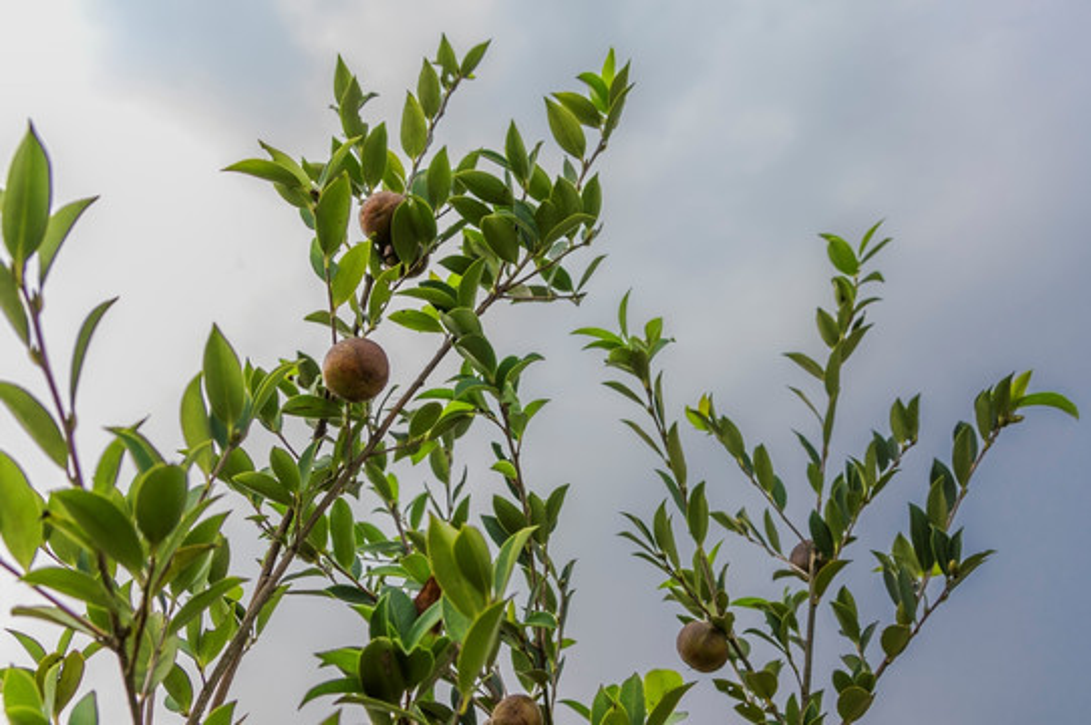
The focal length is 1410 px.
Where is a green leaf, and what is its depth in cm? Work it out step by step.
Position in the image: (85, 343)
Opposite edges: (69, 397), (107, 301)
Size in the image = √((107 - 69)² + (397 - 301)²) = 103 px
Actual size ≈ 5.1 cm
Depth = focal length · actual size / size in the image = 1410 · 5.1 / 103 = 69.8 cm
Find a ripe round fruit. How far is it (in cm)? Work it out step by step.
Position in the image: (355, 369)
Opposite edges: (323, 369), (389, 369)
Size in the image = 389 - 323 = 66 px
Actual size ≈ 4.1 cm
Depth = focal length · actual size / size in the image = 1410 · 4.1 / 66 = 87.6 cm
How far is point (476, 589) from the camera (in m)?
0.66
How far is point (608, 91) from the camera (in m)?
1.17
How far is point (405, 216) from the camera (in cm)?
95.8
